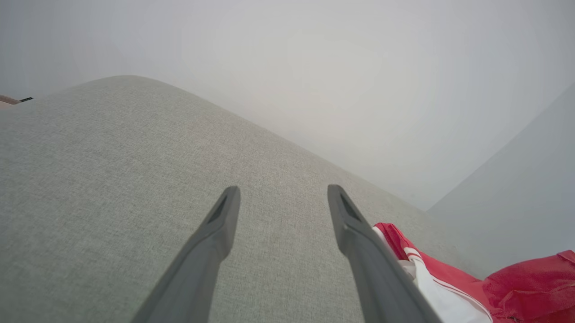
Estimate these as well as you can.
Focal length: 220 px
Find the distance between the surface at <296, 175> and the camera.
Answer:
The camera is 34.6 cm from the surface at <296, 175>.
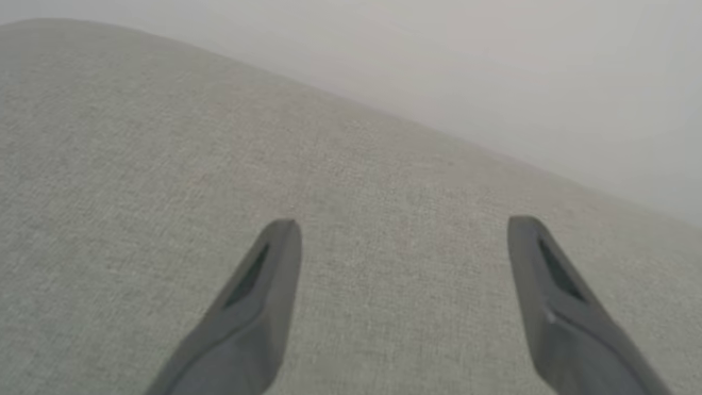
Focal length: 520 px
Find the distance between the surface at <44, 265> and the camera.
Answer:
The camera is 23.0 cm from the surface at <44, 265>.
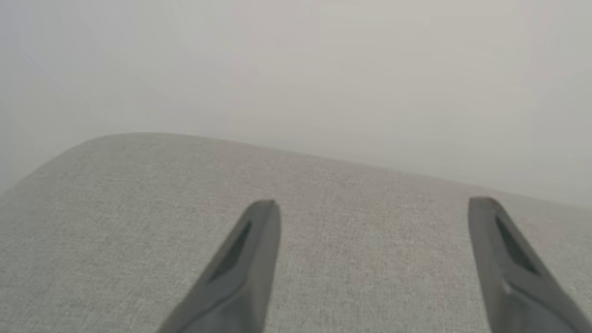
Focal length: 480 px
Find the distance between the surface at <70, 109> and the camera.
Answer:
The camera is 76.8 cm from the surface at <70, 109>.
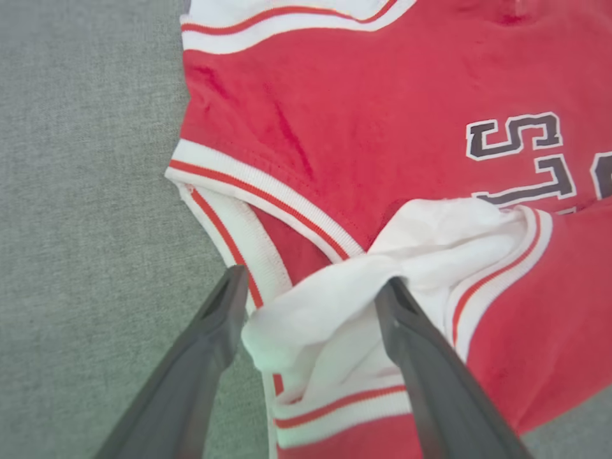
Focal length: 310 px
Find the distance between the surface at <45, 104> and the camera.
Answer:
The camera is 16.0 cm from the surface at <45, 104>.
